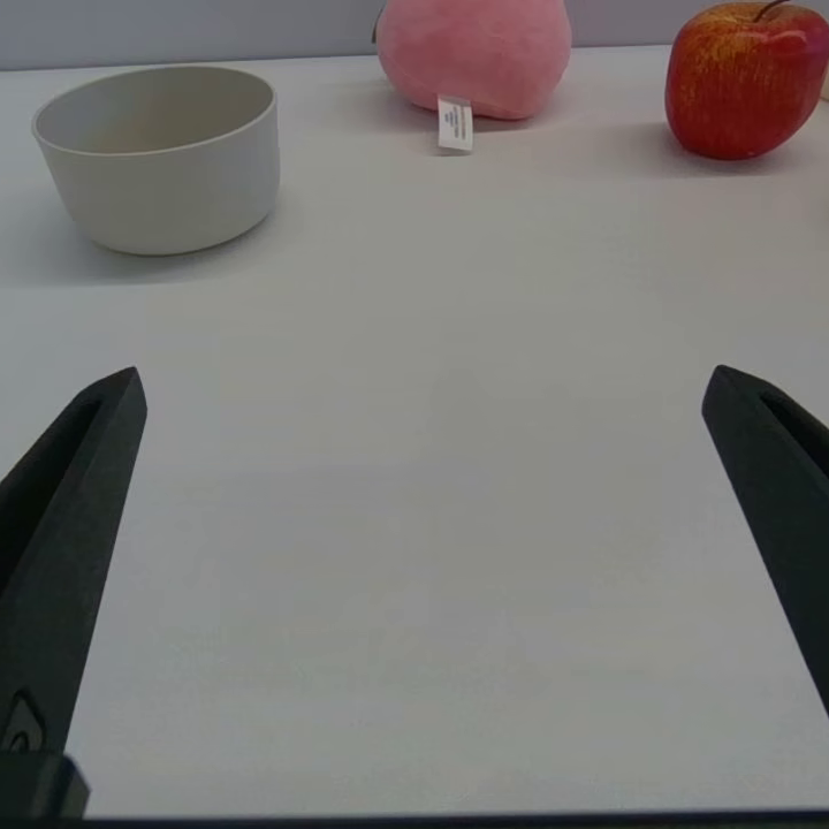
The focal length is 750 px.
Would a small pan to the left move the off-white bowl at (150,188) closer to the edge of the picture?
No.

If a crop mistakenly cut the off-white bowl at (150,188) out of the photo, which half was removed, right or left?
Left.

